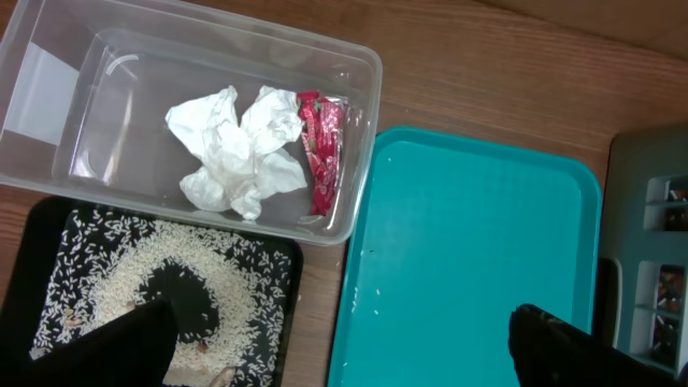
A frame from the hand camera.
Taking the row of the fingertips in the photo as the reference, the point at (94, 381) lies below it.
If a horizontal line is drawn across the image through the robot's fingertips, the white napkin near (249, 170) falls above it.
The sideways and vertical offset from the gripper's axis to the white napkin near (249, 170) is 98 mm to the left and 64 mm down.
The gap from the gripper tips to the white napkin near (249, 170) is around 290 mm.
